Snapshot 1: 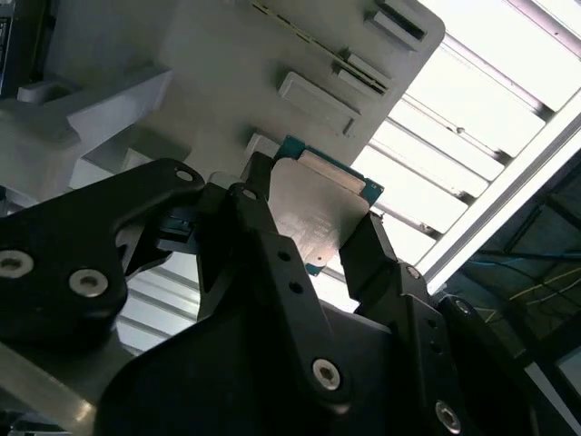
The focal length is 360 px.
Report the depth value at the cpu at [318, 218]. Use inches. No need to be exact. about 6 inches
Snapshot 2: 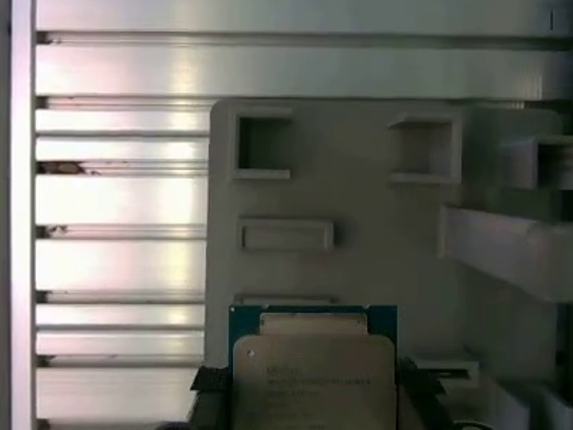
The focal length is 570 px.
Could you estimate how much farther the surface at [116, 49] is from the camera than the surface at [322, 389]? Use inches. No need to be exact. about 8 inches
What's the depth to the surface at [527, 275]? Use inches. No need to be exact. about 9 inches
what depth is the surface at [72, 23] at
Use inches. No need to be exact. about 13 inches
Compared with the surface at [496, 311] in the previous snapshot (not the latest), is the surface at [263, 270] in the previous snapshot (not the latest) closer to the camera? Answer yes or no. yes
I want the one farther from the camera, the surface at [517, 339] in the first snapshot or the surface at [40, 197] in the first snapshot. the surface at [517, 339] in the first snapshot
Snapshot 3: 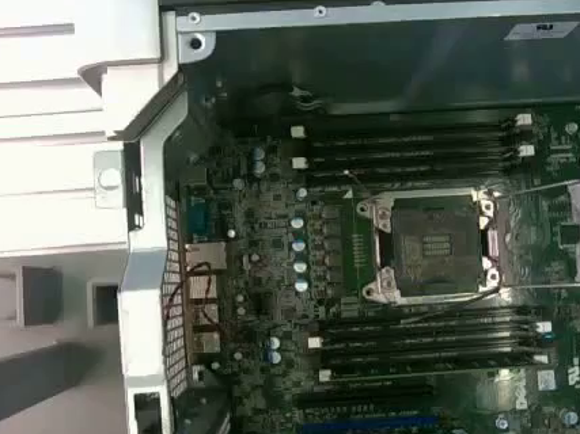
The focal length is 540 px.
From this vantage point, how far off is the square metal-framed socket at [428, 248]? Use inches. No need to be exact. about 14 inches
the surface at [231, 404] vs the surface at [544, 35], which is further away the surface at [231, 404]
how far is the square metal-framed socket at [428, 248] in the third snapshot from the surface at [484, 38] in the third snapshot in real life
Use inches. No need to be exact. about 6 inches
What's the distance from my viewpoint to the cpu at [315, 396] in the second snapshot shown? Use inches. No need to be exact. about 6 inches
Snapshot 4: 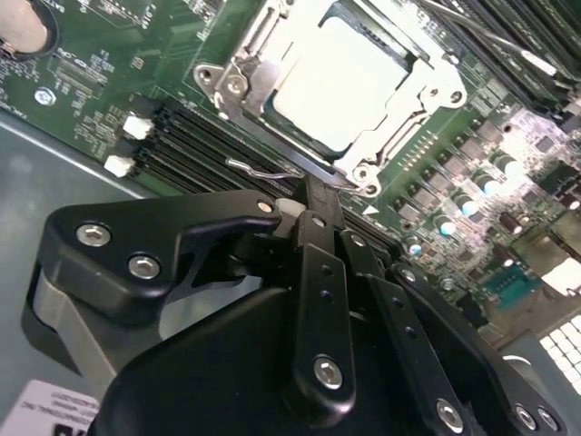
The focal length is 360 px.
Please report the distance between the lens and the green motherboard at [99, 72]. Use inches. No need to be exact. about 6 inches
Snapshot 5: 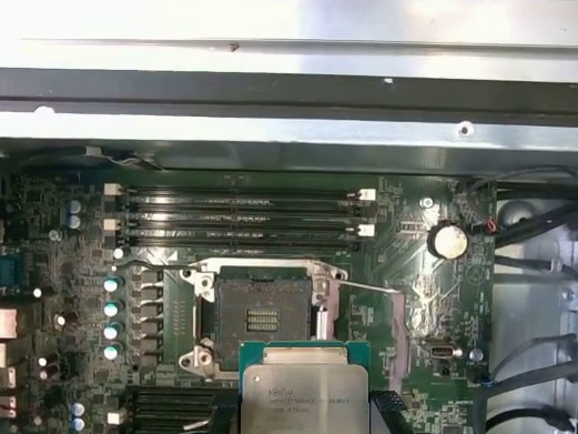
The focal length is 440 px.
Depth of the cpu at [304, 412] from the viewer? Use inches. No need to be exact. about 6 inches
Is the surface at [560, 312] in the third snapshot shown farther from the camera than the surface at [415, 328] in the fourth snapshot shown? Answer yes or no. yes
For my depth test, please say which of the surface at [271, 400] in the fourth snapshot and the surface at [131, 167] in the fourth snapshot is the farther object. the surface at [131, 167] in the fourth snapshot
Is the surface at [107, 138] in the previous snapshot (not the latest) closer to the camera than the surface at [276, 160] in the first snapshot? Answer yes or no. no
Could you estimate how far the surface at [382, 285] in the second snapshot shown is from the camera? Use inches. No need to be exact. about 14 inches
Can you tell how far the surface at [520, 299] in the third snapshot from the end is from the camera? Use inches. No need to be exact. about 14 inches
